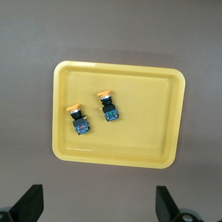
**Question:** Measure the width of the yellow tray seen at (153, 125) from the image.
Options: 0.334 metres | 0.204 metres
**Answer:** 0.334 metres

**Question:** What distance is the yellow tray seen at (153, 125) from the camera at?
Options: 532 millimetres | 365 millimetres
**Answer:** 532 millimetres

